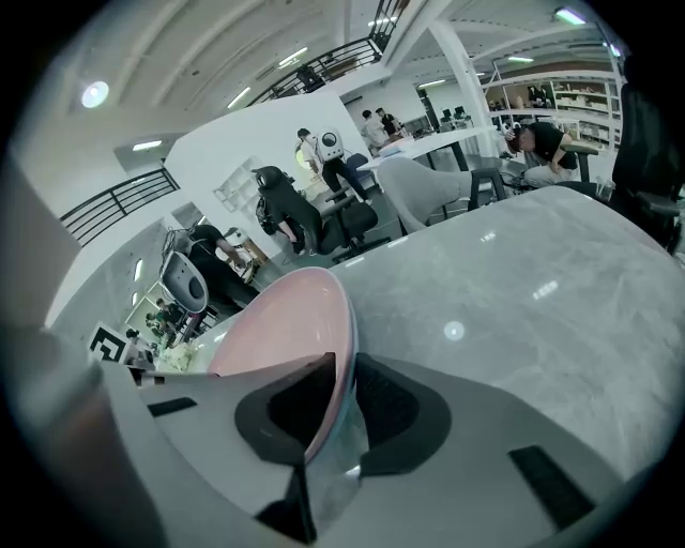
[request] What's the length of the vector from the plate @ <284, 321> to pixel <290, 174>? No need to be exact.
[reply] As the crow flies, the plate @ <284, 321> to pixel <290, 174> is 346 centimeters.
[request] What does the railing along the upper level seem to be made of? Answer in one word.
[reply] Metal
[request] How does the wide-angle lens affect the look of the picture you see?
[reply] The view is strongly curved and tilted, with dark corners around a rounded image.
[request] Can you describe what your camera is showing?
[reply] A gripper holds a pink dish upright over a shiny grey tabletop, in a large, bright indoor workspace with office chairs and several people in the background.
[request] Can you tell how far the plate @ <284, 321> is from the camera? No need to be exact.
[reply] Seen from the camera, the plate @ <284, 321> lies at a depth of 18 centimeters.
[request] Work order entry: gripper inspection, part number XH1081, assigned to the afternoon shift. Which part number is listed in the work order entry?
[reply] The part number listed is XH1081.
